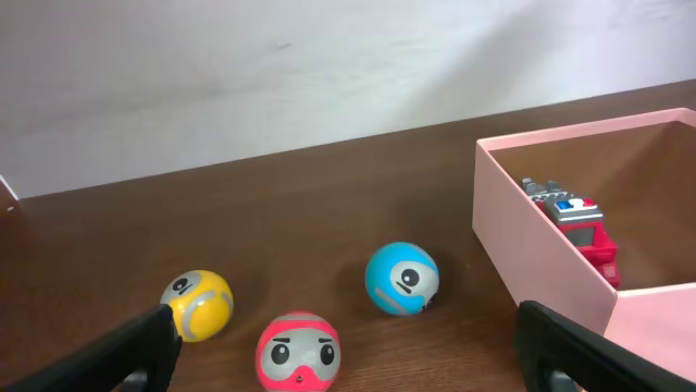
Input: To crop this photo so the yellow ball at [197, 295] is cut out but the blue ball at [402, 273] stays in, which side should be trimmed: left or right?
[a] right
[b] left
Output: [b] left
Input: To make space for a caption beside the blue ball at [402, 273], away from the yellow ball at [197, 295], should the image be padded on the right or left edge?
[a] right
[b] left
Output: [a] right
